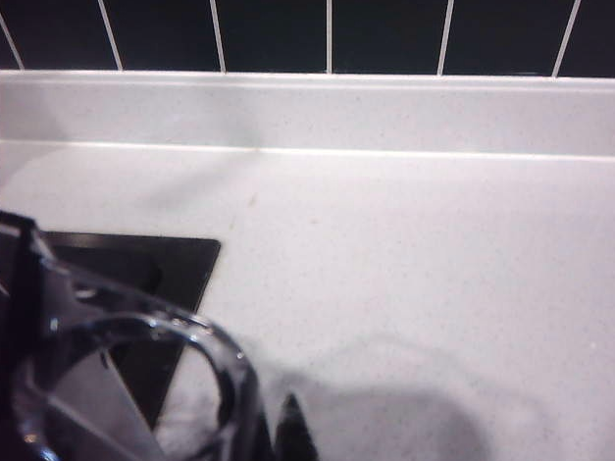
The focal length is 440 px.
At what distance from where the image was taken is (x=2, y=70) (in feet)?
1.123

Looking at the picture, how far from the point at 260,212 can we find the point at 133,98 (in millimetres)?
136

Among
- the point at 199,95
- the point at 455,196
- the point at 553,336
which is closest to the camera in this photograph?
the point at 553,336

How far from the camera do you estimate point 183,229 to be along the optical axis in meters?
0.280

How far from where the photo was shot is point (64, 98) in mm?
338

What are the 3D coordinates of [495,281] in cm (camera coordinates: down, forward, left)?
(2.8, 23.9, -10.1)

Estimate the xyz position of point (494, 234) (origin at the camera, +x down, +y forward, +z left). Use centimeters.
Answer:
(0.3, 26.8, -11.3)

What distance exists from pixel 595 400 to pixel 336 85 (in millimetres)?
239

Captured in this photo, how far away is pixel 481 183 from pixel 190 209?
0.200 metres

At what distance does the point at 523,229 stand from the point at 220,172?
20.9 cm

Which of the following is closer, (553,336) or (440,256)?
(553,336)

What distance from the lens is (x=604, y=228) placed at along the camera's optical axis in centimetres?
27.0

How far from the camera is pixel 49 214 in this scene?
0.969 ft

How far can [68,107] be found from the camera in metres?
0.343

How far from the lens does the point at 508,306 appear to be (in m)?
0.226

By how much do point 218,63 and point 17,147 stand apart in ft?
0.595

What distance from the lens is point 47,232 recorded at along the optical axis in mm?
274

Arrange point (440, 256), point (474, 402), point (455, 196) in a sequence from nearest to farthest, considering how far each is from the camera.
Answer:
1. point (474, 402)
2. point (440, 256)
3. point (455, 196)

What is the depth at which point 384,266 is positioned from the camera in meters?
0.251

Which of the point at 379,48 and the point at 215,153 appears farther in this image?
the point at 215,153

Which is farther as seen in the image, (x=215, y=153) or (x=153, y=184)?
(x=215, y=153)

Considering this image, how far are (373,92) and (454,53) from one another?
60mm

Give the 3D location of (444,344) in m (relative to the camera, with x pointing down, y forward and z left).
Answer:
(0.054, 0.209, -0.064)
